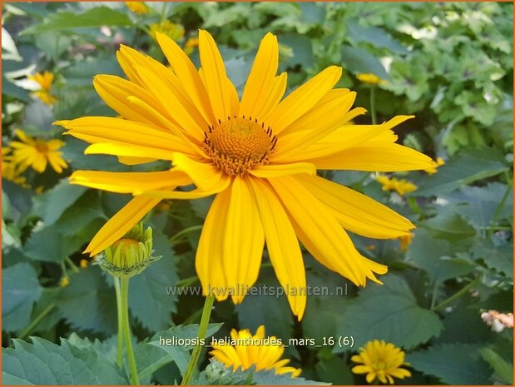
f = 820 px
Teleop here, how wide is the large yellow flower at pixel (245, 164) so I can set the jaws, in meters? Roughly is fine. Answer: ~0.08 meters
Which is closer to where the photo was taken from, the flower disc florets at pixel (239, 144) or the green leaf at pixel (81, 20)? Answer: the flower disc florets
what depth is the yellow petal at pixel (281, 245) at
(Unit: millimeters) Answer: ~176 millimeters
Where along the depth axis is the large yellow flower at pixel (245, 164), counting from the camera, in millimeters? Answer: ~192 millimeters
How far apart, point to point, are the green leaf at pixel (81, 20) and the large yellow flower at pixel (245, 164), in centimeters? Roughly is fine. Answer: ~18 centimeters
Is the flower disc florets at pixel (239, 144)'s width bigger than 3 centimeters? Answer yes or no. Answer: no
